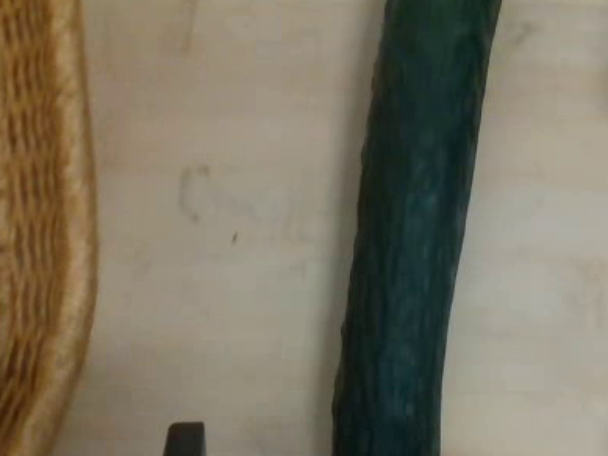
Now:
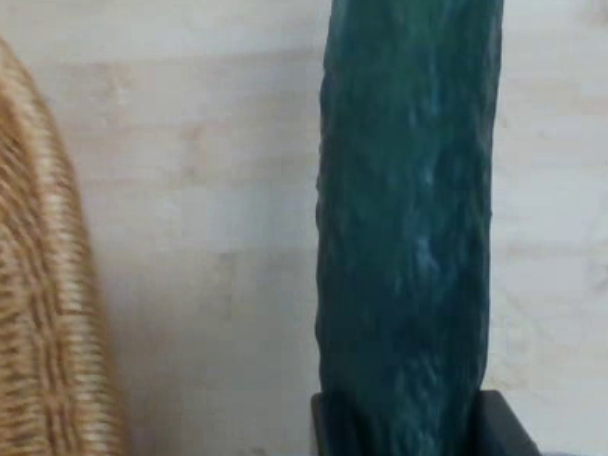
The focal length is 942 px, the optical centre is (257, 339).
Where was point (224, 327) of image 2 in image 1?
[179, 60]
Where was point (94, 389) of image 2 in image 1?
[63, 22]
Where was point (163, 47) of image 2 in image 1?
out of view
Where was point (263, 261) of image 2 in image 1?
[220, 5]
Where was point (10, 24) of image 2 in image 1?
out of view
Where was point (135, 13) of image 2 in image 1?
out of view
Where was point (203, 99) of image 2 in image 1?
out of view
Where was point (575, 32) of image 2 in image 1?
out of view
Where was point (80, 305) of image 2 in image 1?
out of view
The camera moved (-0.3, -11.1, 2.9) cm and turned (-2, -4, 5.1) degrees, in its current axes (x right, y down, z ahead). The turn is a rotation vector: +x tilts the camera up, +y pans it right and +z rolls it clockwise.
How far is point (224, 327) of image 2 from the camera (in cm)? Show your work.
Same point in image 1: (179, 60)
Lens distortion: small
With the camera's turn undone = (179, 60) rotated by (2, 4, -5.1) degrees = (218, 30)
Parallax in y = 30 - 327 = -297 px
Pixels from centre = 30 - 339 = -309 px
Depth = (focal length × move down - pixels from centre × move ahead) / parallax = (942 × (-11.1) - (-309) × 2.9) / (-297) = (-10456.2 - (-896.1)) / (-297) = -9560.1 / (-297) = 32.2 cm
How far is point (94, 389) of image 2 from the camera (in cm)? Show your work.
Same point in image 1: (63, 22)
Lens distortion: small
With the camera's turn undone = (63, 22) rotated by (2, 4, -5.1) degrees = (100, 5)
Parallax in y = 5 - 389 = -384 px
Pixels from centre = 5 - 339 = -334 px
Depth = (focal length × move down - pixels from centre × move ahead) / parallax = (942 × (-11.1) - (-334) × 2.9) / (-384) = (-10456.2 - (-968.6)) / (-384) = -9487.6 / (-384) = 24.7 cm
